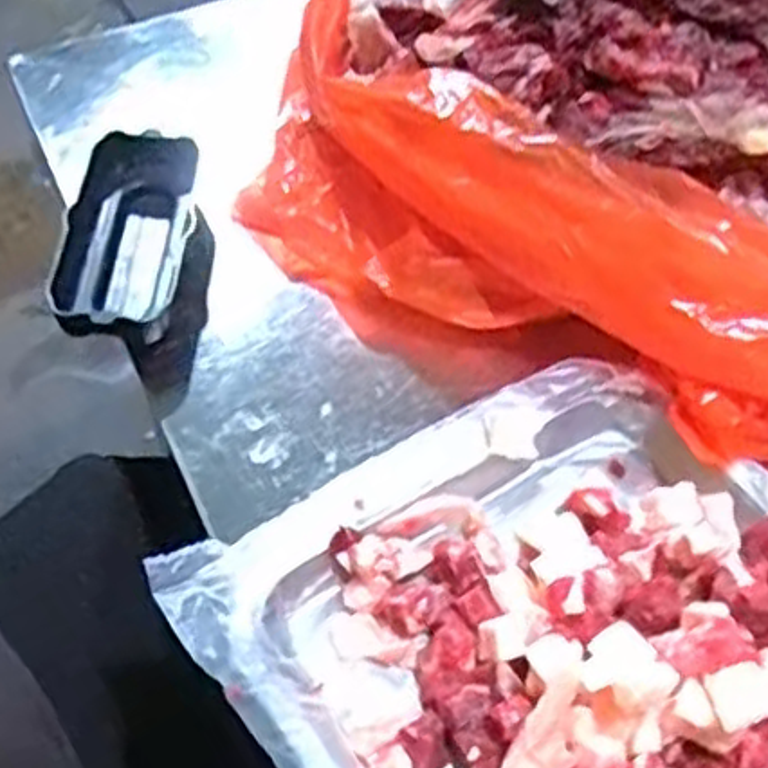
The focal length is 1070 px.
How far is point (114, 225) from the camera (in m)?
0.454
